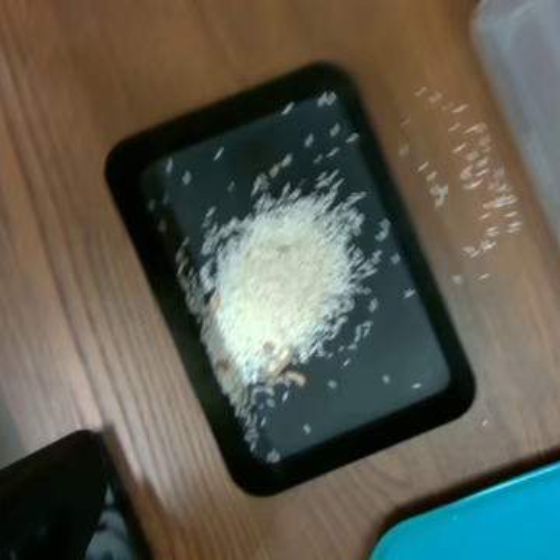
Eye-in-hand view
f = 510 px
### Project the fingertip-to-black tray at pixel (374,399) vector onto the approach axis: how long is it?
Approx. 24.2 cm

